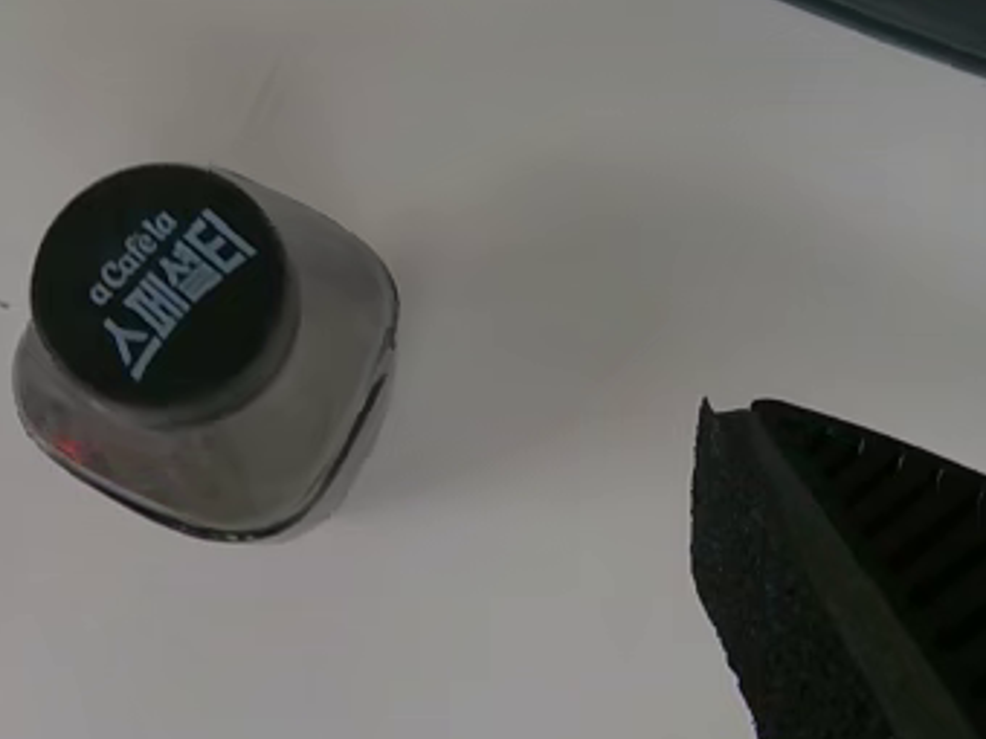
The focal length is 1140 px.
I'd like to know the width of the dark cap seen at (166, 314).
A: 8.0 centimetres
B: 1.8 centimetres
C: 3.9 centimetres
D: 0.9 centimetres
C

Depth to the bottle seen at (204, 357), please.
A: 16.9 centimetres
B: 111.5 centimetres
C: 31.7 centimetres
D: 59.4 centimetres
A

Camera distance of the dark cap seen at (166, 314)?
A: 10.6 centimetres
B: 16.9 centimetres
B

Estimate the real-world distance between the bottle seen at (204, 357) and the dark cap seen at (166, 314). [centimeters]
0.9 centimetres

